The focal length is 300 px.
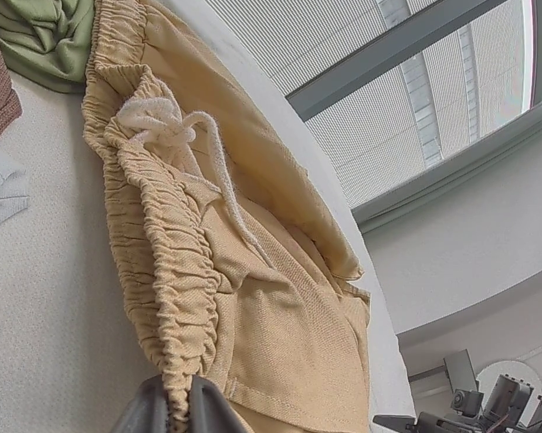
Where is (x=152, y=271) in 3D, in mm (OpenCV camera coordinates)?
(-35, 17, 86)

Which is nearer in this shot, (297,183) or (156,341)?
(156,341)

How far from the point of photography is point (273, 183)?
243mm

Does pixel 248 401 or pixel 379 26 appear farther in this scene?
pixel 379 26

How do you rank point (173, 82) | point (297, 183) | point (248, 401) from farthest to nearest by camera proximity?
point (297, 183), point (173, 82), point (248, 401)

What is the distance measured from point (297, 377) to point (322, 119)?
154.2 centimetres

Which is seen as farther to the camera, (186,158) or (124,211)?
(186,158)

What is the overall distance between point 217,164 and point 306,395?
0.112 metres

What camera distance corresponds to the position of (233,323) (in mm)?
101

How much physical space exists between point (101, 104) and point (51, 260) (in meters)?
0.087

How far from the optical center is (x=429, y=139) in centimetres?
178.8

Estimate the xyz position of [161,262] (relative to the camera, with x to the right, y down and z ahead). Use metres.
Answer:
(-0.031, 0.014, 0.083)

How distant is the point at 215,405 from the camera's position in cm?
6.6

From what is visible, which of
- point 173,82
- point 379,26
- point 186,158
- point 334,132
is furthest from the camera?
point 334,132

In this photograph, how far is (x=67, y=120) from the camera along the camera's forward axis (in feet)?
0.423

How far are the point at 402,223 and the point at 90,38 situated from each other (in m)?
2.154

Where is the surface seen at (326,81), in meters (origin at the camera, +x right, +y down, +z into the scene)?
(0.281, -0.619, 1.393)

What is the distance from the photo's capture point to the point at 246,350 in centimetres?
10.8

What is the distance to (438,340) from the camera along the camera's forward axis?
2.161 m

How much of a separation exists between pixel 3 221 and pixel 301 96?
148.5 centimetres

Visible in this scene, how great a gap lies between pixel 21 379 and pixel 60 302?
3.2 cm

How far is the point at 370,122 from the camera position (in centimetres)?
160.8

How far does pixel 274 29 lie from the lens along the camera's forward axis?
1.157m
